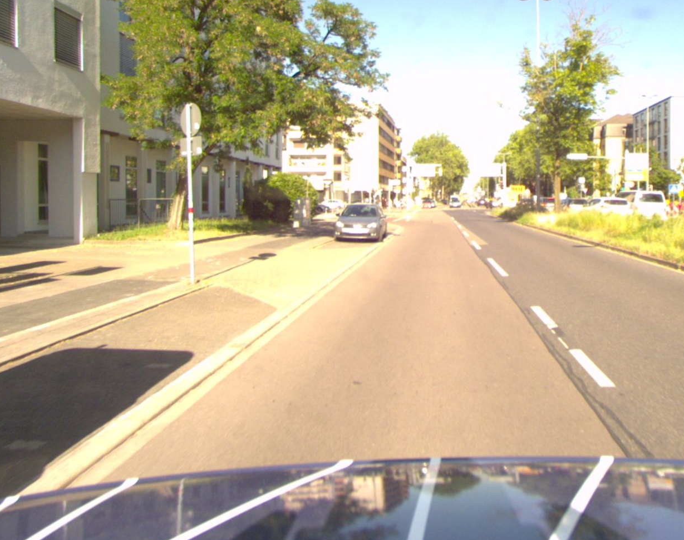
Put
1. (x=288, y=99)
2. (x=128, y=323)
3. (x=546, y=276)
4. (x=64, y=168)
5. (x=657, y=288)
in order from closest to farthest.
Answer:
(x=128, y=323), (x=657, y=288), (x=546, y=276), (x=288, y=99), (x=64, y=168)

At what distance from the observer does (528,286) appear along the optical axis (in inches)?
357

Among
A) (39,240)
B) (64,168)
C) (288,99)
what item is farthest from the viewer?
(39,240)

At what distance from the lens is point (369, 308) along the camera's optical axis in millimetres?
8236

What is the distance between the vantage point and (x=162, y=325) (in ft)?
24.5

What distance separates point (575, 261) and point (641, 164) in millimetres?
40854

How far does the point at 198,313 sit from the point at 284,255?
7.16m

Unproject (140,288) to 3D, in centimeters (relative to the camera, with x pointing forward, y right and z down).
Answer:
(1011, -351, 26)

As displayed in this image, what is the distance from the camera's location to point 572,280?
954cm

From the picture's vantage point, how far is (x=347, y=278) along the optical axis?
1154 cm

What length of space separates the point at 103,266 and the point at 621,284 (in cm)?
1152

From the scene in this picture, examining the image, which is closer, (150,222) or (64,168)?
(64,168)

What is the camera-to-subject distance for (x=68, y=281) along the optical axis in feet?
36.5

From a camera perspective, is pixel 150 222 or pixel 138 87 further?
pixel 150 222

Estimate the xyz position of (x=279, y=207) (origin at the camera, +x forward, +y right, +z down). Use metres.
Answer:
(27.28, -3.05, -3.32)

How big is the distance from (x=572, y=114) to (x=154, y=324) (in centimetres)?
2302

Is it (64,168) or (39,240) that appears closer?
(64,168)

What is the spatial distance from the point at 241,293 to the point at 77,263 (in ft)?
20.0

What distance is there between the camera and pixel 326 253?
16.0m

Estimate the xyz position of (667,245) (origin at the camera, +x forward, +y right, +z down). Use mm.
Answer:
(11137, 7895, -529)

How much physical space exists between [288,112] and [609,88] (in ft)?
56.9

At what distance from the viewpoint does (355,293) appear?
9.39 m

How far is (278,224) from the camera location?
25314 millimetres
